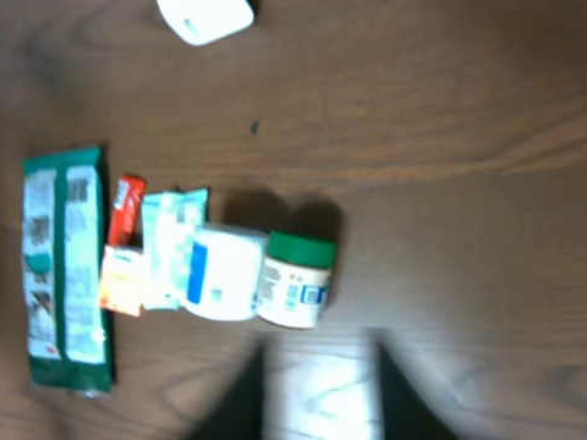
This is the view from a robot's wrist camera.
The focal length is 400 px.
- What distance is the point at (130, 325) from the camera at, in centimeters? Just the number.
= 49.9
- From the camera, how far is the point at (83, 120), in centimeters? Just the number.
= 53.1
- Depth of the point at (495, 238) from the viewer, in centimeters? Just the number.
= 36.9
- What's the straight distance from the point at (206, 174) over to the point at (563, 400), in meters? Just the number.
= 0.429
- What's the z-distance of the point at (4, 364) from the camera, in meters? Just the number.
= 0.564
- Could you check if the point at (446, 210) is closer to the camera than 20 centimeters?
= no
